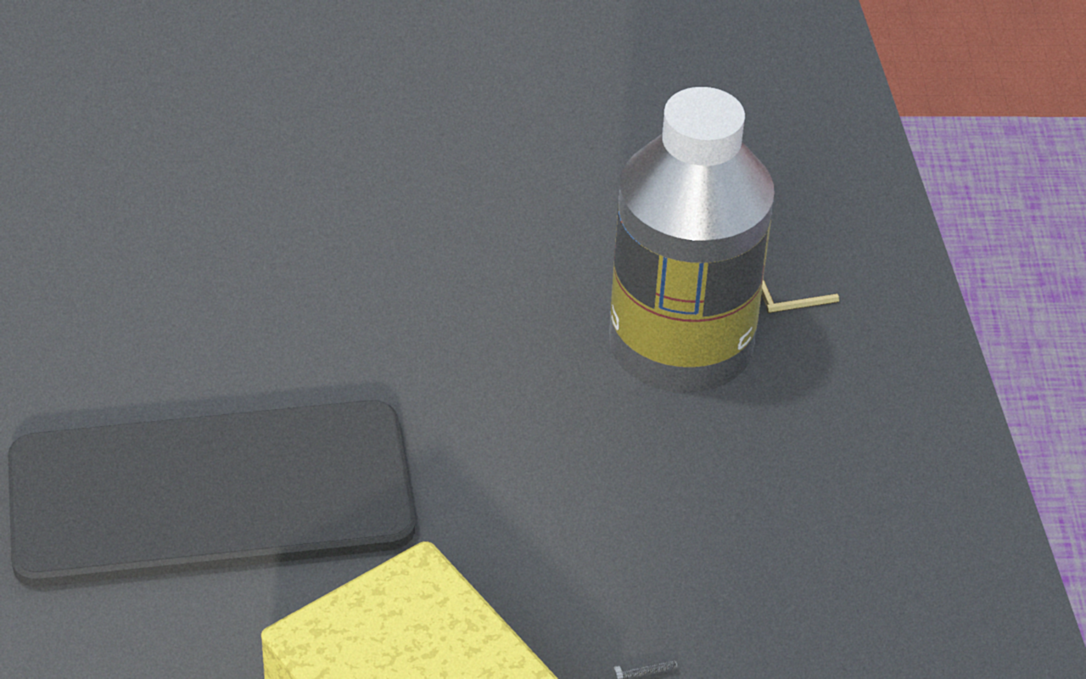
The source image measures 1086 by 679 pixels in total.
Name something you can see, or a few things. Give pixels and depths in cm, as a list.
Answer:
- bottle (691,248): 100.0 cm

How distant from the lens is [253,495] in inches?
39.43

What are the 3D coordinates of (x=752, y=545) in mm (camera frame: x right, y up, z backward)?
(79, -78, -1003)

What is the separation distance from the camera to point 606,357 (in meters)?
1.07

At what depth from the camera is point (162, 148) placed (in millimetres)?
1148

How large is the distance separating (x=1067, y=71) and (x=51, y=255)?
1.27 m

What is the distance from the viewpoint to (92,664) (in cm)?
95.4

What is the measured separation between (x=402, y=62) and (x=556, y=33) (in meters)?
0.07

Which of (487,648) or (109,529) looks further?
(109,529)

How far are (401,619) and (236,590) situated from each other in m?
0.08

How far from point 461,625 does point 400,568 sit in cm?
3.4

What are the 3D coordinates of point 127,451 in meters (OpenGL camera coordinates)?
(-0.160, -0.043, -1.015)

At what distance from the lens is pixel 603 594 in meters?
0.98

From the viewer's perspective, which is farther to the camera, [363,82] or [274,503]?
[363,82]

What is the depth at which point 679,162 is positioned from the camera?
993 millimetres

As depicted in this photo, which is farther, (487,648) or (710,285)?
(710,285)

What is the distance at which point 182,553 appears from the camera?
980 mm

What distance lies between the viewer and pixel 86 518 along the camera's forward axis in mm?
991
